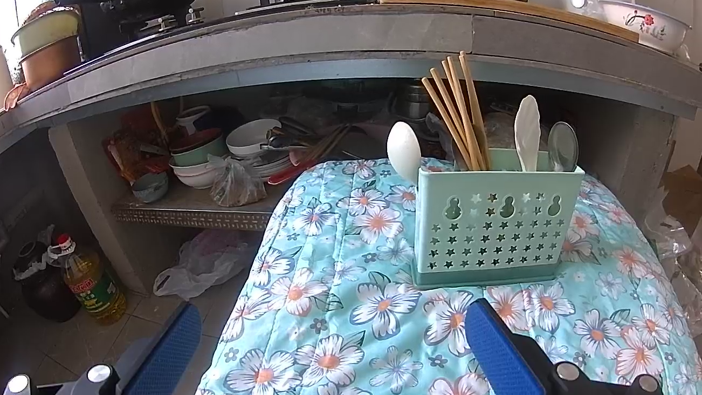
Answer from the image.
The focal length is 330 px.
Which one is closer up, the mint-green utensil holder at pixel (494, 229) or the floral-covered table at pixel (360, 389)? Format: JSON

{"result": "floral-covered table"}

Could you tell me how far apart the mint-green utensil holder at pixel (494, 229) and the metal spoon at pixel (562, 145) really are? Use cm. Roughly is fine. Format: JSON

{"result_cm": 13}

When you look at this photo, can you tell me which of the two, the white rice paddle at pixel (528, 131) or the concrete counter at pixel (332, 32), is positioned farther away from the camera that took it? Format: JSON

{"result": "concrete counter"}

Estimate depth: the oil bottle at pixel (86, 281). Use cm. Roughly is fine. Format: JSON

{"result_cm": 82}

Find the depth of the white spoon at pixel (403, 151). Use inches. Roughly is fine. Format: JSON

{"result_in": 13}

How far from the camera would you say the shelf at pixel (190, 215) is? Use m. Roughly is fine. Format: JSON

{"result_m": 0.79}

